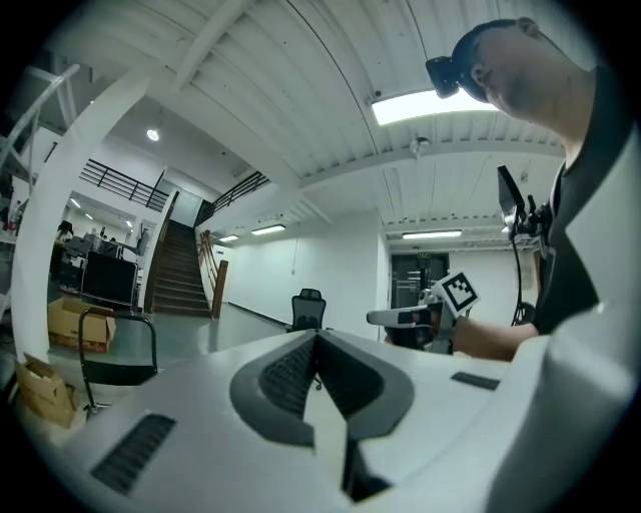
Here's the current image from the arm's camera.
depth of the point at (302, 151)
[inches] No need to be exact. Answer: 68 in
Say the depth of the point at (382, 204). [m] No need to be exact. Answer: 2.65 m
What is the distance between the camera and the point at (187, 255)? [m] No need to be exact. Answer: 3.77 m
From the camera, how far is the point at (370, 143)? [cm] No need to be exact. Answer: 149 cm
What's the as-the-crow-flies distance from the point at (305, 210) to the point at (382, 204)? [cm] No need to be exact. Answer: 160 cm
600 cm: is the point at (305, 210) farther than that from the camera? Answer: no
